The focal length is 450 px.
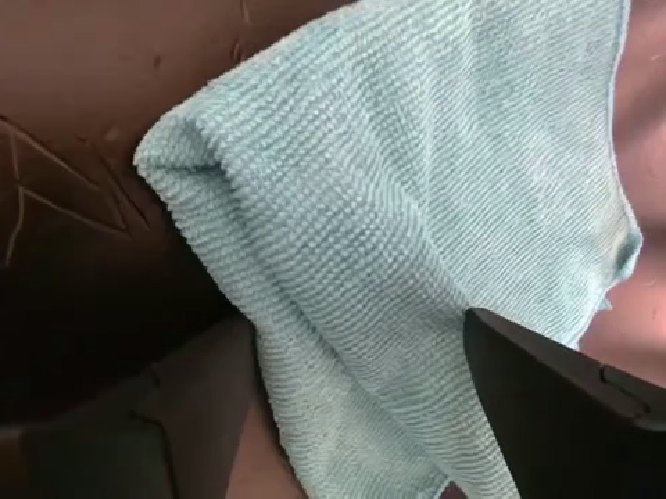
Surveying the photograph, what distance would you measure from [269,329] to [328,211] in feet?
0.100

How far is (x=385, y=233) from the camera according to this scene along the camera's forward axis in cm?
9.9

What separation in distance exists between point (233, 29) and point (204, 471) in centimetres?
8.7

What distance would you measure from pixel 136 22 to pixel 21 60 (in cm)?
2.2

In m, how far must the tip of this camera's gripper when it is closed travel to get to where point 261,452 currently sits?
0.041

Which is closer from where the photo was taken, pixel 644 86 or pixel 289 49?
pixel 289 49

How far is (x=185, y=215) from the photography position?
0.090 metres

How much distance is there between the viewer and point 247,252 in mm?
95

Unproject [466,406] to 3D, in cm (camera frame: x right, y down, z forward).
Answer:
(3.5, 4.1, 11.7)

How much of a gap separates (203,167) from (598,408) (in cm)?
7.8

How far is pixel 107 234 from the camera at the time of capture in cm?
8.6

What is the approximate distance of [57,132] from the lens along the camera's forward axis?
0.260 feet

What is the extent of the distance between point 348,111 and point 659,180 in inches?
8.45

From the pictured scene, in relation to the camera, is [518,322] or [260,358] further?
[518,322]

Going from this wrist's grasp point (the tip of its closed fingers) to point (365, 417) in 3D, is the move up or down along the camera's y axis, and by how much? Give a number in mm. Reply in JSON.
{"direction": "down", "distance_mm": 28}

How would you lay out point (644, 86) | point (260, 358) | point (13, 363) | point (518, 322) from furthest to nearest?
1. point (644, 86)
2. point (518, 322)
3. point (260, 358)
4. point (13, 363)

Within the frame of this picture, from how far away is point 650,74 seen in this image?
0.686 ft

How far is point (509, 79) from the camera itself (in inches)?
5.37

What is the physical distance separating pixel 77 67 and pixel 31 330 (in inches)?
1.93

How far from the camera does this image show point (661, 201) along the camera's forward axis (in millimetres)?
237

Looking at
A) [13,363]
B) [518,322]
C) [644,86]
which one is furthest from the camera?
[644,86]

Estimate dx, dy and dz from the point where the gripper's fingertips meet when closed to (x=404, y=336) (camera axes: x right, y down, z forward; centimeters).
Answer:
(1.0, 0.1, 0.0)

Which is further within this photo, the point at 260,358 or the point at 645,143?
the point at 645,143

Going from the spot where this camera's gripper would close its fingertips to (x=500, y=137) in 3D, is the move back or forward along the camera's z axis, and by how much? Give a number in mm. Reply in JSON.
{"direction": "forward", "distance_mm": 30}

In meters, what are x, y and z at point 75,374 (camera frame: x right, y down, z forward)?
(-0.050, 0.025, 0.086)

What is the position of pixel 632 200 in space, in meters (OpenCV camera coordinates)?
(0.142, -0.023, 0.216)

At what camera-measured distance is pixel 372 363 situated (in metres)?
0.111
